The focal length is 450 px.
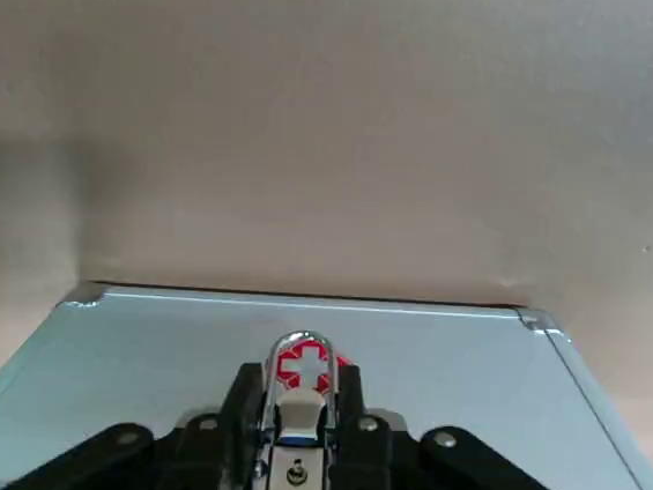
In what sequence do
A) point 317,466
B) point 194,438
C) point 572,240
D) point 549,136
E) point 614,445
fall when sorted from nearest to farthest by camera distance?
point 194,438
point 317,466
point 614,445
point 549,136
point 572,240

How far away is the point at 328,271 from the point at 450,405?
8.6 cm

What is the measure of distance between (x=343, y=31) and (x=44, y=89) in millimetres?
125

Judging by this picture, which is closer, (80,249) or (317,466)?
(317,466)

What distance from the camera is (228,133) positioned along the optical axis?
19.1 cm

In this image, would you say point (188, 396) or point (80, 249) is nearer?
point (188, 396)

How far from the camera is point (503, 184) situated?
0.200 m

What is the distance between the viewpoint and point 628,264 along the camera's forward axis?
21.9 centimetres

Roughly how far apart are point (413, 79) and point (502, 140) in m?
0.047

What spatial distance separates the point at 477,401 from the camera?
0.172 m

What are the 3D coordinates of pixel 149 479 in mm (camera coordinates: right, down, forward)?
(-36, 48, 91)

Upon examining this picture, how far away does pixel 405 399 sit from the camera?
17.2 cm

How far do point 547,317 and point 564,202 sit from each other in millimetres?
58

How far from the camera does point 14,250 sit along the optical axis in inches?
8.76

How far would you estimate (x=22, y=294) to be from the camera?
0.775 ft

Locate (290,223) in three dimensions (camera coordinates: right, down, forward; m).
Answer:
(-0.017, -0.010, 0.212)

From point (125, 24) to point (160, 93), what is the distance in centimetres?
2.7

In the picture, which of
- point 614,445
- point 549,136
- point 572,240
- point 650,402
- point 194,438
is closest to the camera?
point 194,438

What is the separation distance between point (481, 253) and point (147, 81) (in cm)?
16.8

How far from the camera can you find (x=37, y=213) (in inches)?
8.34

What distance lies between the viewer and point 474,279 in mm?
225

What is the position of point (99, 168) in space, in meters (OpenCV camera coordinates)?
(-0.102, -0.035, 0.200)

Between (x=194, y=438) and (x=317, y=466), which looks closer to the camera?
(x=194, y=438)
